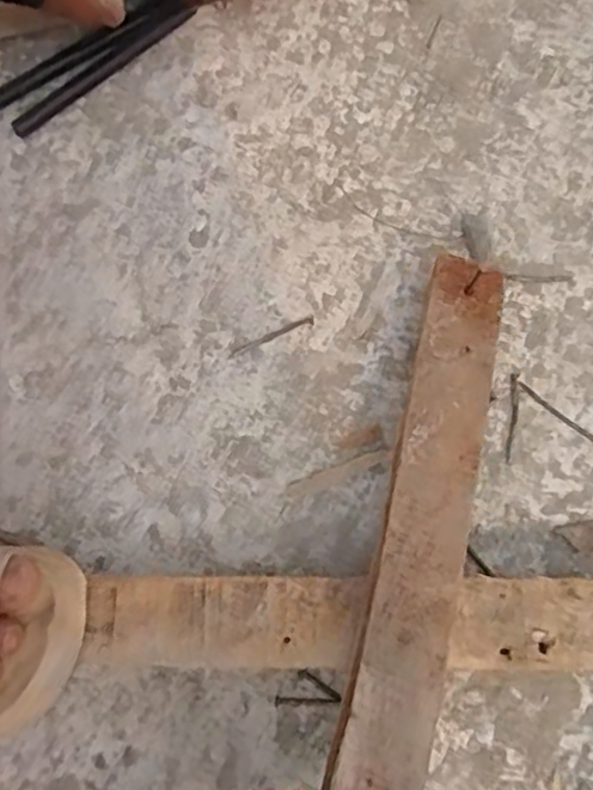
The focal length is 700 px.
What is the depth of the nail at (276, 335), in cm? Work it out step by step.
Edges: (230, 353), (314, 317)
True size ≈ 7.2 cm
Size in the image = √((314 - 230)² + (353 - 317)²) = 91 px
Depth = focal length · true size / size in the image = 700 · 7.2 / 91 = 55.4 cm
